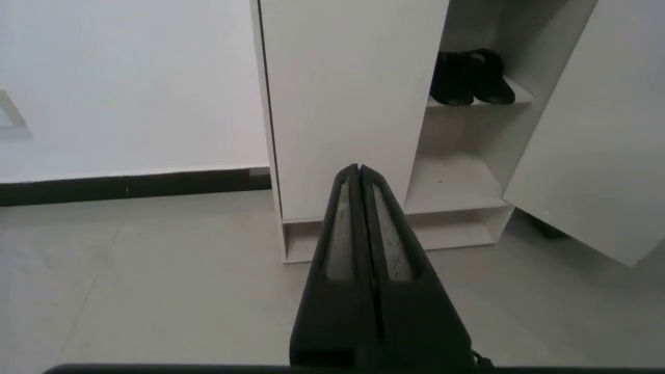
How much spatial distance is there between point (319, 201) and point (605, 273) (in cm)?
66.9

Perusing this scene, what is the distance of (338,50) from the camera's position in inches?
17.25

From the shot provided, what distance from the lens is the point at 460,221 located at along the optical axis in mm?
825

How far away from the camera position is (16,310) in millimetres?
659

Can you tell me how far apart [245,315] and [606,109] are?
0.700 metres

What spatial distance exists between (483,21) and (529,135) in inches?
10.43

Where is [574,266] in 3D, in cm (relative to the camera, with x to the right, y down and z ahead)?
(55.0, 17.4, 76.6)

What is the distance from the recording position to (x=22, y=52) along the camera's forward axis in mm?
630

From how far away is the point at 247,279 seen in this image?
0.712 meters

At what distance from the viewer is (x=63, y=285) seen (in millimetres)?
694

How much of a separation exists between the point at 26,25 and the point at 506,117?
0.916 m

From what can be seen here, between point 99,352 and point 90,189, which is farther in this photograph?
point 90,189

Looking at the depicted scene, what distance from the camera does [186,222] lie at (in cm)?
80.8

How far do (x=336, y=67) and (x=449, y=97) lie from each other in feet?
0.764

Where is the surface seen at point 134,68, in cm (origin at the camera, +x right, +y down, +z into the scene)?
(-38.9, -24.1, 67.2)

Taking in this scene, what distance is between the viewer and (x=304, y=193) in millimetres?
593

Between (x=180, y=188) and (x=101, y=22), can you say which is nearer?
(x=101, y=22)

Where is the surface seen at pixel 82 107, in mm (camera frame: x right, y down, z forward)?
(-519, -171, 707)

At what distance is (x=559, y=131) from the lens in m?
0.570

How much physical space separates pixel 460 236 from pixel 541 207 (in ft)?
0.630
